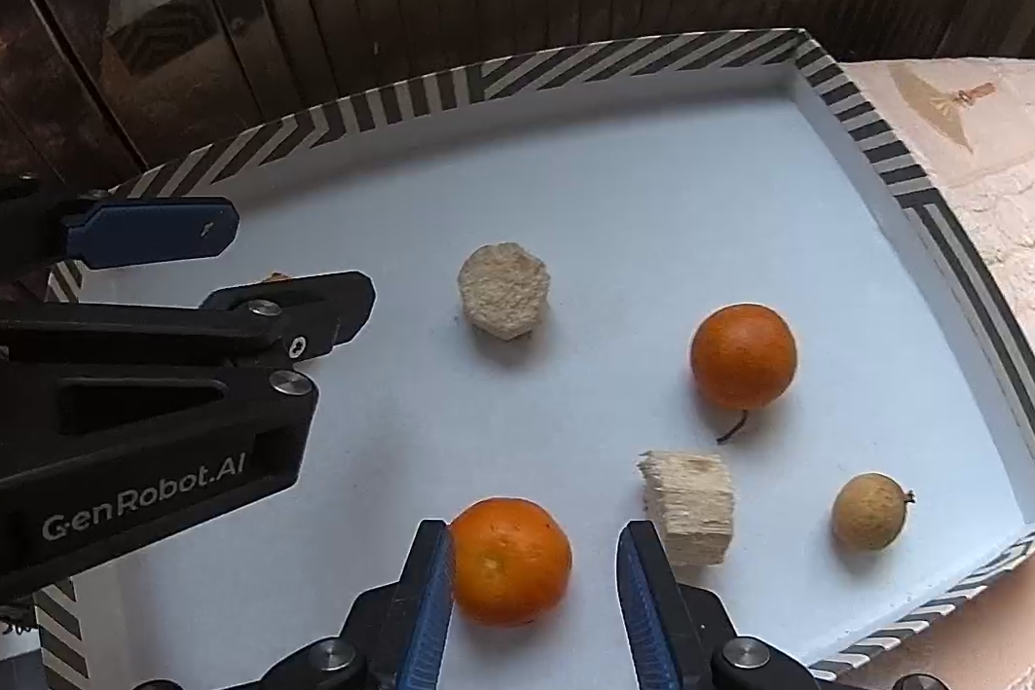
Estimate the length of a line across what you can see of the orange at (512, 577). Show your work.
Actual span: about 3.2 cm
Opposite edges: (508, 498), (515, 625)
Apparent span = sqrt((515 - 508)^2 + (625 - 498)^2) = 127 px
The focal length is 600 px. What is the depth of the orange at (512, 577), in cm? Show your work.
Distance = focal length * actual span / apparent span = 600 * 3.2 / 127 = 15.1 cm
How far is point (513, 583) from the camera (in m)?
0.140
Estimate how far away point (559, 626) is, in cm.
15.9
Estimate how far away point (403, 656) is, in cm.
8.0
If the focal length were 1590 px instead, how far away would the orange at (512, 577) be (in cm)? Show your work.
Distance = focal length * actual span / apparent span = 1590 * 3.2 / 127 = 40.1 cm
